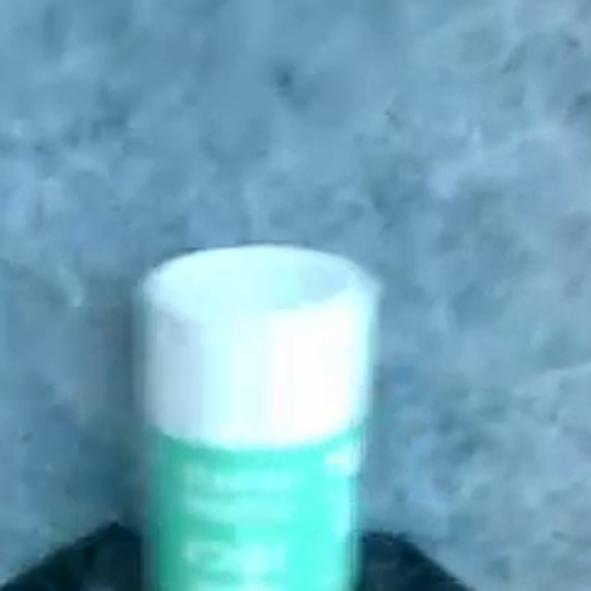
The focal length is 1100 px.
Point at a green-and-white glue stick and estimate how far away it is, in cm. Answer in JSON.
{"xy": [251, 405], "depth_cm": 9.2}
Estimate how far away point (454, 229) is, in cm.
10.5
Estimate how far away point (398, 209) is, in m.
0.10
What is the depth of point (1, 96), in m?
0.10
